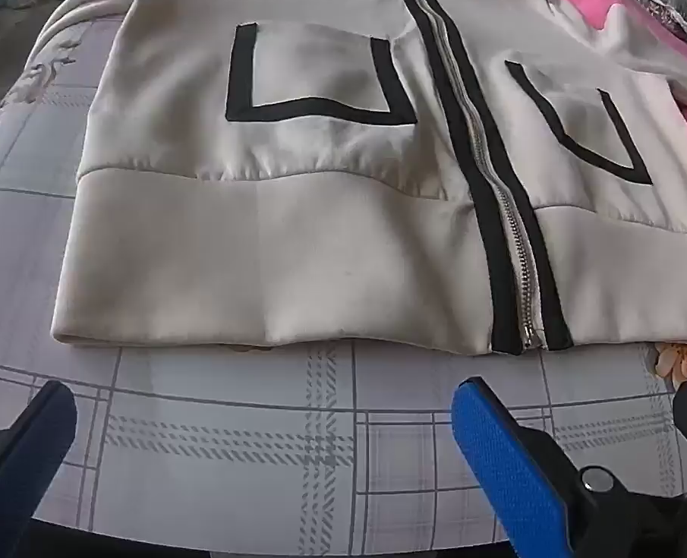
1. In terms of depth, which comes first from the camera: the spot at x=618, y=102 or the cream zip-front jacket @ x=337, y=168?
Pretty sure it's the cream zip-front jacket @ x=337, y=168.
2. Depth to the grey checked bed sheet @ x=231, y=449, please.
Roughly 0.171 m.
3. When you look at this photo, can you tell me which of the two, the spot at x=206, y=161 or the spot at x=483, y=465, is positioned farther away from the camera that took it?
Probably the spot at x=206, y=161.
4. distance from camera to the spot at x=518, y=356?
Roughly 0.222 m.
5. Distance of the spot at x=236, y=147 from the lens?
That's 0.243 m.
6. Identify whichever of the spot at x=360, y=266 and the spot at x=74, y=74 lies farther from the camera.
The spot at x=74, y=74.
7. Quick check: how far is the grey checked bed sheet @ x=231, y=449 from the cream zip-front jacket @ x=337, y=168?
~0.144 m
